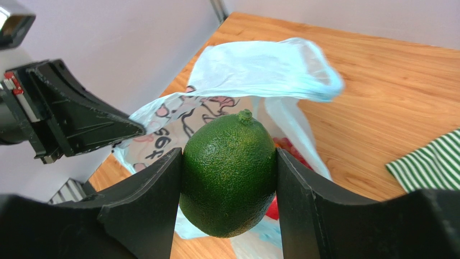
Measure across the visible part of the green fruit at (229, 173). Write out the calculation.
Real size ≈ 7.2 cm
Edges: (224, 237), (234, 114)
Apparent size = √((234 - 224)² + (237 - 114)²) = 123 px
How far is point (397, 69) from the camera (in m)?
0.485
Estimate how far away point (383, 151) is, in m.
0.419
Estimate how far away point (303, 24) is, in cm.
64.4
